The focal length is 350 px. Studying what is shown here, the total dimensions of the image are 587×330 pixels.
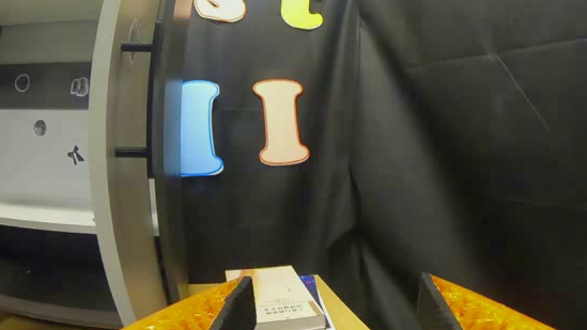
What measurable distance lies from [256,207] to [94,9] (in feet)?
2.499

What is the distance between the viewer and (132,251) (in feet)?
0.978

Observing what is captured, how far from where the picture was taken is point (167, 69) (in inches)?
18.11

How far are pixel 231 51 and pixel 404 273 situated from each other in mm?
957

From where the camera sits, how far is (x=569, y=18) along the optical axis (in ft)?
1.495

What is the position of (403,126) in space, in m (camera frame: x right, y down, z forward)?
(0.328, -0.128, 0.963)

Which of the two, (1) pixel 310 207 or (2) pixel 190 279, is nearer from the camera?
(2) pixel 190 279

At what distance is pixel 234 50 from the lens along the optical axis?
101.5cm

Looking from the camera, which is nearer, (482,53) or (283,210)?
(482,53)

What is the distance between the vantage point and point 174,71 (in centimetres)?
58.6

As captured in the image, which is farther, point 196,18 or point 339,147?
point 339,147

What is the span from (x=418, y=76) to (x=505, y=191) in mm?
452

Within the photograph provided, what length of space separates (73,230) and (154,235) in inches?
5.64

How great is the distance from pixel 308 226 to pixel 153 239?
710 mm

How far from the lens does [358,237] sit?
44.33 inches

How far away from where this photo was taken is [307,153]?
1112mm

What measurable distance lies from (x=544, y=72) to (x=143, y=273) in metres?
0.804

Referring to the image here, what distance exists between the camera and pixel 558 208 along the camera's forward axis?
0.538 metres

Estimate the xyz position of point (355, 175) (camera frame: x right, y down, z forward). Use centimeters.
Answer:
(20.8, 4.3, 112.4)

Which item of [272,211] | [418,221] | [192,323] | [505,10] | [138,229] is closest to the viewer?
[192,323]

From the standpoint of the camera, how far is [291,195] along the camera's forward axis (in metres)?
1.083

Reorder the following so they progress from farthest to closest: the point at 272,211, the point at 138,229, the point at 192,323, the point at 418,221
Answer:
the point at 272,211, the point at 418,221, the point at 138,229, the point at 192,323

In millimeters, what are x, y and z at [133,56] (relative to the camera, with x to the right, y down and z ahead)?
(-166, -119, 298)
